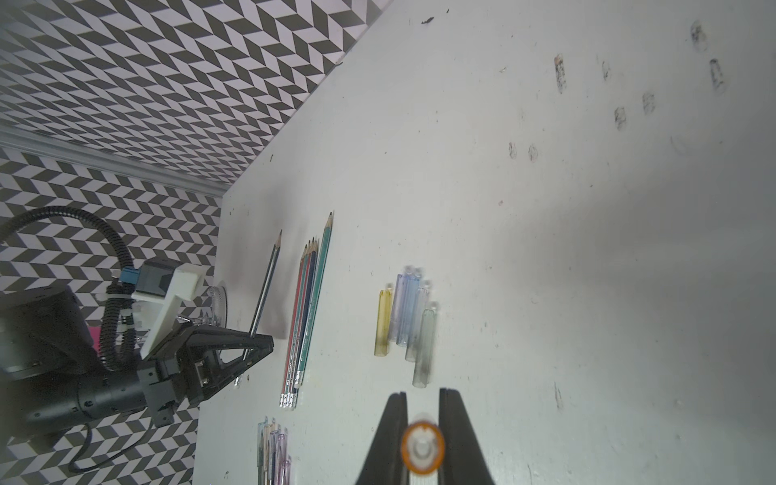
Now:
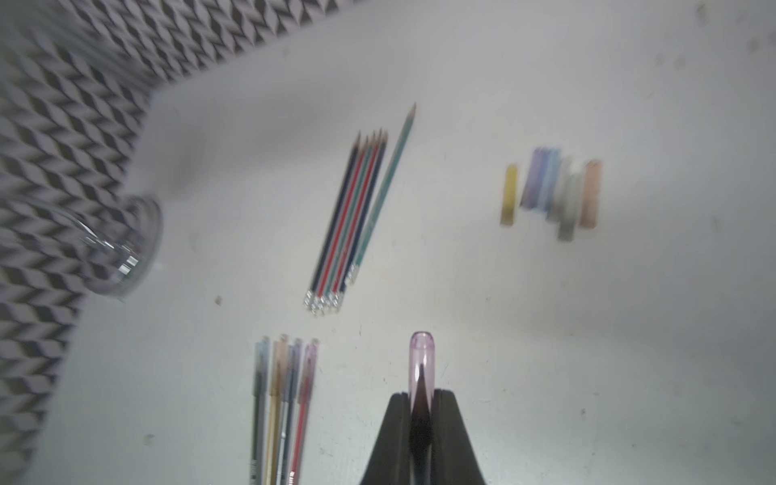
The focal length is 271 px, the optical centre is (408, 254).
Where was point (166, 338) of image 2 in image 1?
[230, 399]
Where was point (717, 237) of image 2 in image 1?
[547, 424]
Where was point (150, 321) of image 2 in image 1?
hidden
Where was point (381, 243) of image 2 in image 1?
[314, 352]
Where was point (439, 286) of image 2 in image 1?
[343, 406]
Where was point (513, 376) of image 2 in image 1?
out of view
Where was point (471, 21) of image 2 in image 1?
[368, 114]
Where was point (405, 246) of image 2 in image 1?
[326, 359]
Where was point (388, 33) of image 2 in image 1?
[321, 133]
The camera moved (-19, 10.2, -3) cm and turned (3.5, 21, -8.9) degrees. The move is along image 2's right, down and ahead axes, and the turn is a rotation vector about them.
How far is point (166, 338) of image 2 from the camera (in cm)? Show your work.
Match in image 1: (230, 399)
Lens distortion: small, but non-square pixels can throw off triangulation
Depth by eye ≈ 34.6 cm
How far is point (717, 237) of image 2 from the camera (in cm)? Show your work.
Match in image 1: (547, 424)
Lens distortion: small, but non-square pixels can throw off triangulation
Depth by eye ≈ 17.0 cm
